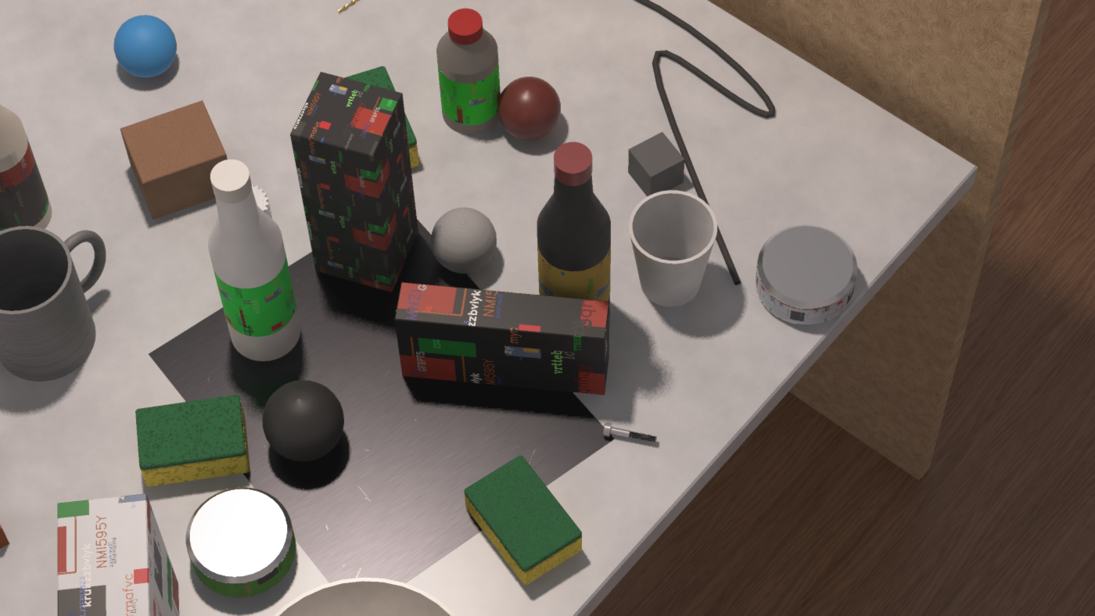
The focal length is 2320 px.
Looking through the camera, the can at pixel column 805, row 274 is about 6.5 feet away.
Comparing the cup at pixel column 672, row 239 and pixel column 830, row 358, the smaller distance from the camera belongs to the cup at pixel column 672, row 239.
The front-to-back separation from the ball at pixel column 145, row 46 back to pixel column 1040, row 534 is 1.6 feet.
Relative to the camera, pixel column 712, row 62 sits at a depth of 7.0 feet.
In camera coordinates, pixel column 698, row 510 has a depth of 8.5 feet.
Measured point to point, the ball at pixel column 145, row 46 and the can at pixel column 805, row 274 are 2.1 feet apart.
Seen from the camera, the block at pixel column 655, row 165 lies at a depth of 6.7 feet.
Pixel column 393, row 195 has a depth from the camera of 6.3 feet.
